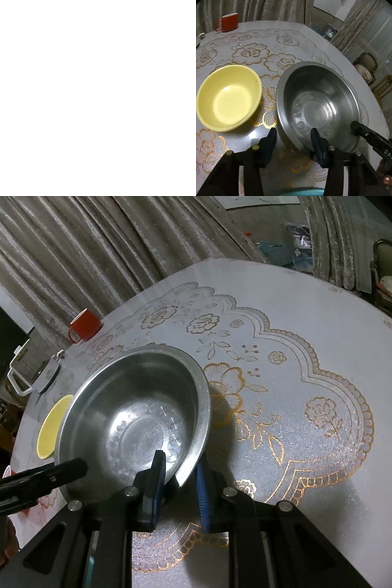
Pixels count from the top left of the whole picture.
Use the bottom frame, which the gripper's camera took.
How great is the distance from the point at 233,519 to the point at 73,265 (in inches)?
73.72

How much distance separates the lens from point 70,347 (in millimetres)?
608

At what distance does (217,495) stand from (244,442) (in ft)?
0.259

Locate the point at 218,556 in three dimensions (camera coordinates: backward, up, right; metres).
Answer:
(-0.095, -0.119, 0.021)

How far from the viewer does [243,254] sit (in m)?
1.246

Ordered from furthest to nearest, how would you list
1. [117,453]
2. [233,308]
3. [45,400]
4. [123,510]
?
[45,400]
[233,308]
[117,453]
[123,510]

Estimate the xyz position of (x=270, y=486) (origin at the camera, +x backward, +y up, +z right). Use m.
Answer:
(-0.118, -0.068, 0.057)

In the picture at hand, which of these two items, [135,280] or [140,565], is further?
[135,280]

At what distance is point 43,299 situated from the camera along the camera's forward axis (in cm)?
113.4

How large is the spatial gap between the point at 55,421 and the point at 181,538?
11.27 inches

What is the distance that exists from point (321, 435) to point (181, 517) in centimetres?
13.2

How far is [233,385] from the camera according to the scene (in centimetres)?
18.8

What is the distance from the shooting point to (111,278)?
1314 mm

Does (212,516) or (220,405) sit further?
(220,405)

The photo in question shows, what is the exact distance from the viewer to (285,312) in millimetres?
230

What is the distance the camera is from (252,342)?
217 millimetres

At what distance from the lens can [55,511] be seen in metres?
0.170

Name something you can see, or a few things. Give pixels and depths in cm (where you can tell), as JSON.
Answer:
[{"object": "yellow bowl", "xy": [53, 428], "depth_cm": 25.2}, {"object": "steel bowl", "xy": [136, 419], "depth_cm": 18.8}, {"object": "curtain", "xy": [93, 256]}]
